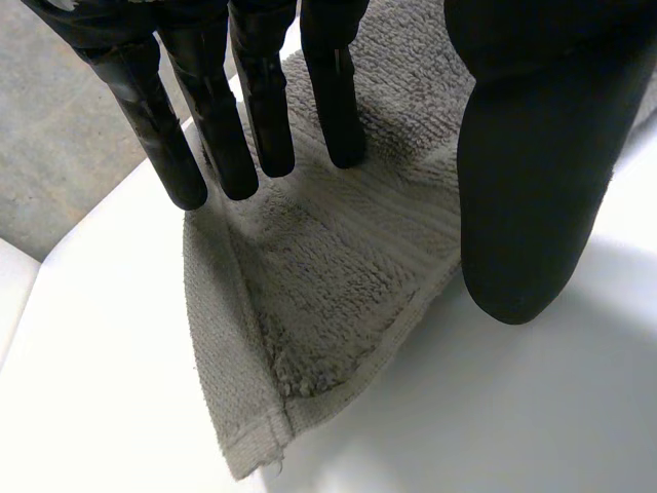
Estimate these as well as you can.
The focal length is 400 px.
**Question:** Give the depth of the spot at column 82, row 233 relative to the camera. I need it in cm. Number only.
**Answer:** 53.6

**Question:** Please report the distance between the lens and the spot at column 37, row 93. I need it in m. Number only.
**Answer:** 0.535

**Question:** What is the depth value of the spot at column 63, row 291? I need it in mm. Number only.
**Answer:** 431

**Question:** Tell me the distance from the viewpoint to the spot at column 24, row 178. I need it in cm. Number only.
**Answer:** 55.9

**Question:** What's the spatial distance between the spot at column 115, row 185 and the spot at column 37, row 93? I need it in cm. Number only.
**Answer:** 15.0

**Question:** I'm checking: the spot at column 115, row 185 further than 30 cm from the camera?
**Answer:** Yes

